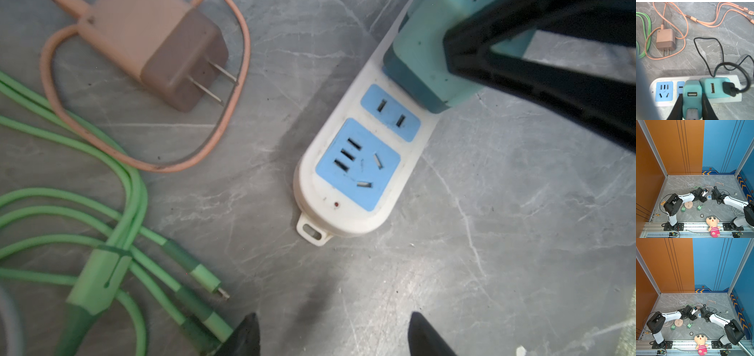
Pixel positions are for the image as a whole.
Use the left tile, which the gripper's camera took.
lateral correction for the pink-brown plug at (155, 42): Left
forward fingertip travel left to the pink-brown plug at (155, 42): 6.1 cm
